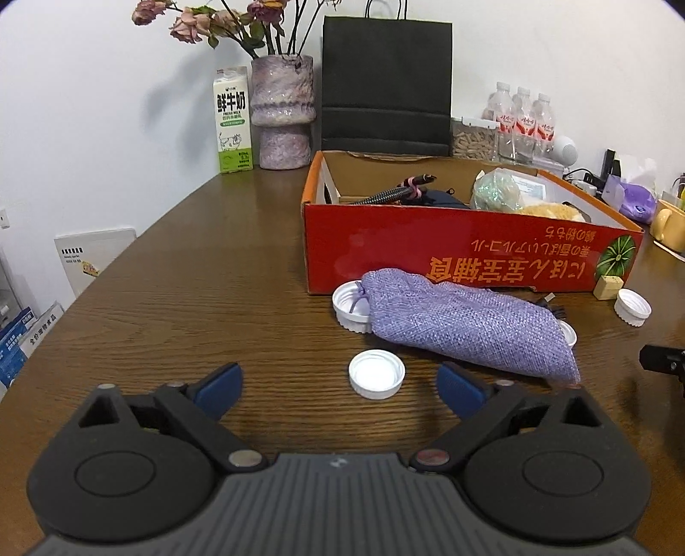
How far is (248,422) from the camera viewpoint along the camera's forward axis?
0.493 ft

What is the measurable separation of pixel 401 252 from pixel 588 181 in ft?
2.701

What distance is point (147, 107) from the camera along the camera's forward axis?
0.620m

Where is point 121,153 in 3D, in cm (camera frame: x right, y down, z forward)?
(-60.9, -37.1, 68.0)

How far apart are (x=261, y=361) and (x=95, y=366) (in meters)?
0.126

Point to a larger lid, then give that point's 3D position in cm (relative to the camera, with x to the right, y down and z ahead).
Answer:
(352, 306), at (0.8, 1.3, 20.7)

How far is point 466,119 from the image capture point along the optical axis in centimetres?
54.3

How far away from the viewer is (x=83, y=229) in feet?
2.631

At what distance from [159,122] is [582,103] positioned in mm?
1123

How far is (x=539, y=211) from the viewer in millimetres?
268

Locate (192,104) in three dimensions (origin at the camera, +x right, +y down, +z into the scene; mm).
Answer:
(-362, -445, 628)

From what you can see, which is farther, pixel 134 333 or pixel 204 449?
pixel 134 333

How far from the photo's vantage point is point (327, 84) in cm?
52.7

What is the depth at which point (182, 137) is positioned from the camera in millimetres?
672

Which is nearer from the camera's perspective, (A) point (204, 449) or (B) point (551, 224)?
(A) point (204, 449)

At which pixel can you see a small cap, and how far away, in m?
[377,373], 0.166 m

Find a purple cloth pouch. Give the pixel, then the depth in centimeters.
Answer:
[467, 321], 16.2 centimeters

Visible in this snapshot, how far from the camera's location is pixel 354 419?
0.501 ft

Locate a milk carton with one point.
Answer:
[232,120]

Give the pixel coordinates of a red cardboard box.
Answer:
[467, 261]

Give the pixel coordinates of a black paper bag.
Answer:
(386, 86)

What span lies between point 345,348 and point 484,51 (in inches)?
30.03

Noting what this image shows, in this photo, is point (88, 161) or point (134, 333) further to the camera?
point (88, 161)
